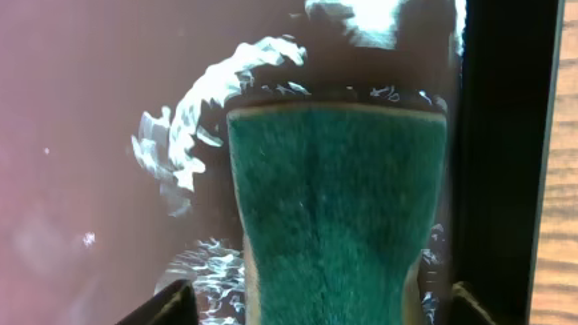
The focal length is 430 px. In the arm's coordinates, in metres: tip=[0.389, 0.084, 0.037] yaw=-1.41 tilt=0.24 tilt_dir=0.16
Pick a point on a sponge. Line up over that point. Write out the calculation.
Sponge: pixel (338, 161)
Spot straight below the gripper: (320, 296)
Offset right in the image ≈ 0.004 m
Offset up in the image ≈ 0.031 m
Image right, in the arm's axes = (cos(yaw), sin(yaw)) = (cos(-1.41), sin(-1.41)) = (0.160, -0.987)
Image up, in the arm's axes = (-sin(yaw), cos(yaw)) = (0.987, 0.160)
Move = offset right * image right + offset up * image up = 0.004 * (0.160, -0.987) + 0.031 * (0.987, 0.160) = (0.031, 0.001) m
New position = tip + move = (0.389, 0.084) + (0.031, 0.001) = (0.420, 0.085) m
Distance to move = sqrt(0.031^2 + 0.001^2) = 0.031 m
Lined up already (within 0.02 m)? 0.031 >= 0.02, so no
